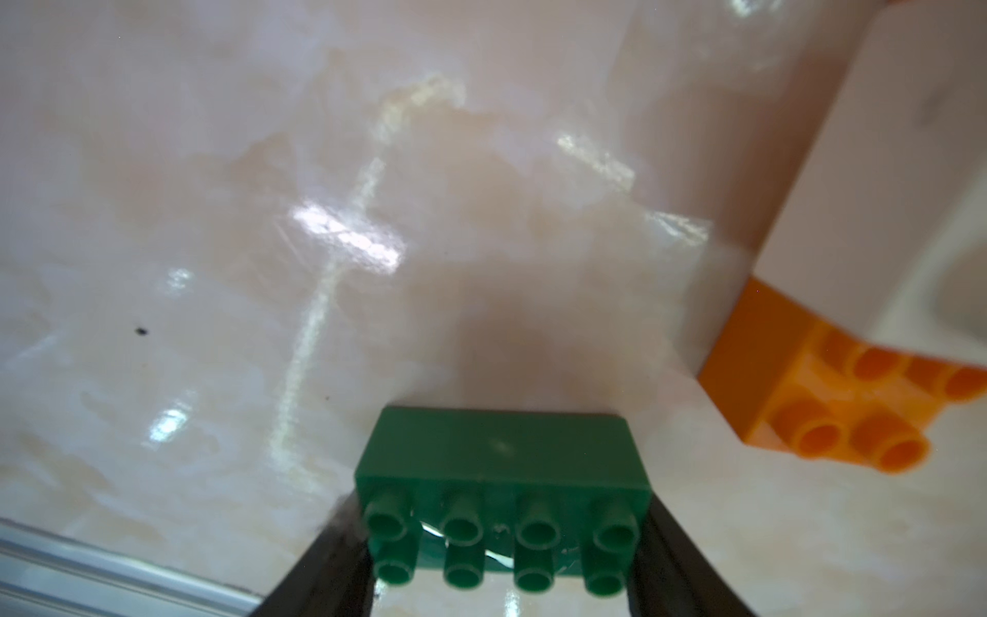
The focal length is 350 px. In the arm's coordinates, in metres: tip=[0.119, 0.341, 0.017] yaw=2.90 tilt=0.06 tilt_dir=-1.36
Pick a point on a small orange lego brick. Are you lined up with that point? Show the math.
Small orange lego brick: pixel (817, 395)
Where the gripper would land: (495, 498)
Gap right in the picture ≈ 0.056 m
Gap up in the picture ≈ 0.047 m
Picture right, in the arm's axes = (cos(yaw), sin(yaw)) = (cos(2.90), sin(2.90)) = (-0.971, 0.239)
Picture up, in the arm's axes = (-sin(yaw), cos(yaw)) = (-0.239, -0.971)
Move = gap right · picture right + gap up · picture up = 0.056 · (-0.971, 0.239) + 0.047 · (-0.239, -0.971) = (-0.066, -0.032) m
Goal = tip + move = (0.119, 0.341) + (-0.066, -0.032) = (0.053, 0.309) m
Length of the move = √((-0.066)² + (-0.032)²) = 0.073 m
Lined up (within 0.02 m)? 0.073 ≥ 0.02, so no
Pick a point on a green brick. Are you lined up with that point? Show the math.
Green brick: pixel (471, 478)
Where the gripper would land: (495, 498)
Gap right in the picture ≈ -0.005 m
Gap up in the picture ≈ 0.025 m
Picture right, in the arm's axes = (cos(yaw), sin(yaw)) = (cos(2.90), sin(2.90)) = (-0.971, 0.239)
Picture up, in the arm's axes = (-sin(yaw), cos(yaw)) = (-0.239, -0.971)
Move = gap right · picture right + gap up · picture up = -0.005 · (-0.971, 0.239) + 0.025 · (-0.239, -0.971) = (-0.001, -0.025) m
Goal = tip + move = (0.119, 0.341) + (-0.001, -0.025) = (0.118, 0.316) m
Length of the move = √((-0.001)² + (-0.025)²) = 0.025 m
Lined up (within 0.02 m)? 0.025 ≥ 0.02, so no
